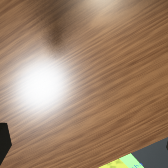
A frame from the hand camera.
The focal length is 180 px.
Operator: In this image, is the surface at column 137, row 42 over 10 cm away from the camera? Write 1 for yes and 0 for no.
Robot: 1
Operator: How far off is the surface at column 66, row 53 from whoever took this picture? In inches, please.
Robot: Its depth is about 7.2 in.
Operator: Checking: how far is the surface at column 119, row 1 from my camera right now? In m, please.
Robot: About 0.161 m from the camera.
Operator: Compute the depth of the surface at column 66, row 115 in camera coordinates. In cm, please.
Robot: I'd estimate 21.4 cm.
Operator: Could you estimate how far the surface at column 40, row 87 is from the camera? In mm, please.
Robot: Looks like 199 mm.
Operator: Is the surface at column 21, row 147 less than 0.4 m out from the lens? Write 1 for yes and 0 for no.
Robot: 1
